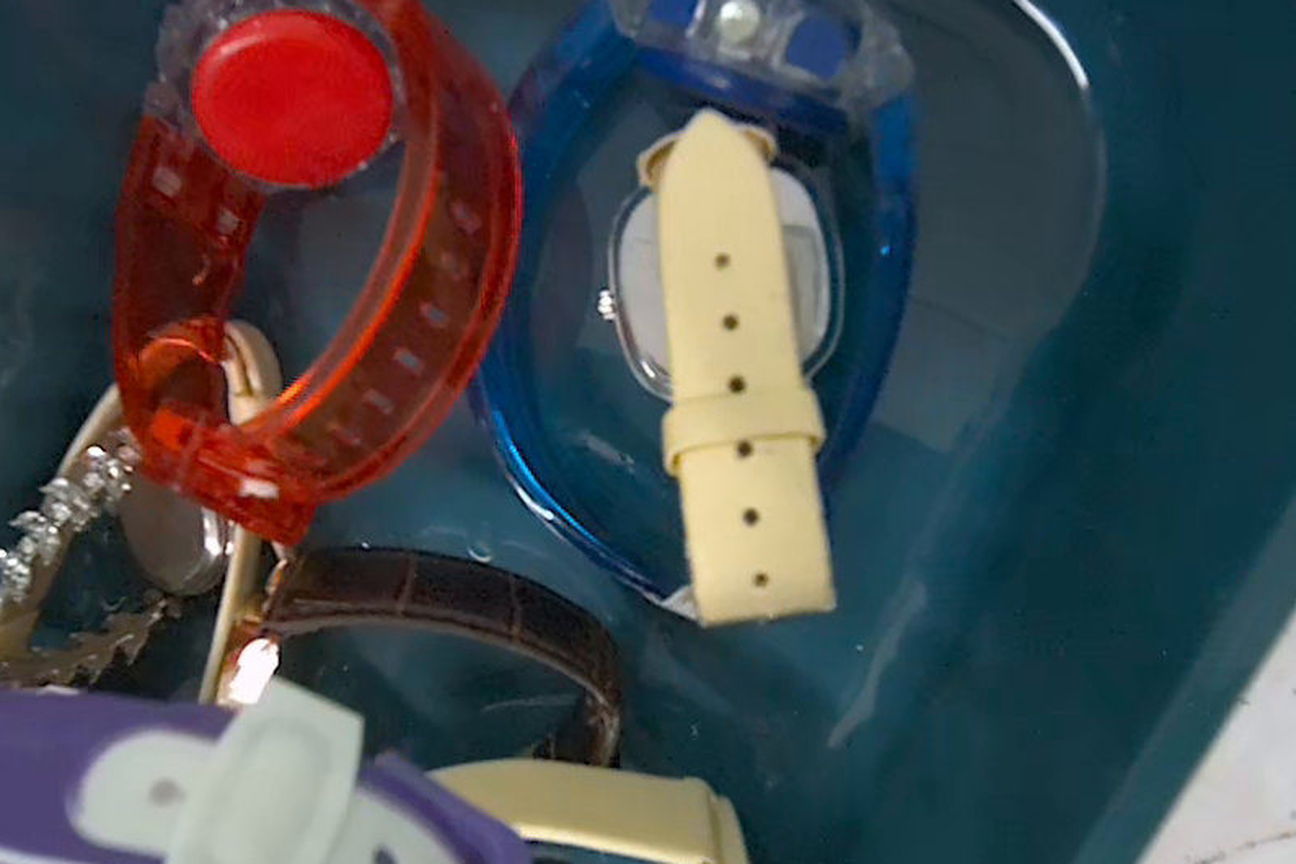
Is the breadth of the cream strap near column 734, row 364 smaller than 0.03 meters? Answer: yes
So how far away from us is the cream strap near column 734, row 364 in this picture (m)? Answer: around 0.122 meters
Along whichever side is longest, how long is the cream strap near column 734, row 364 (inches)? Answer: around 2.2 inches
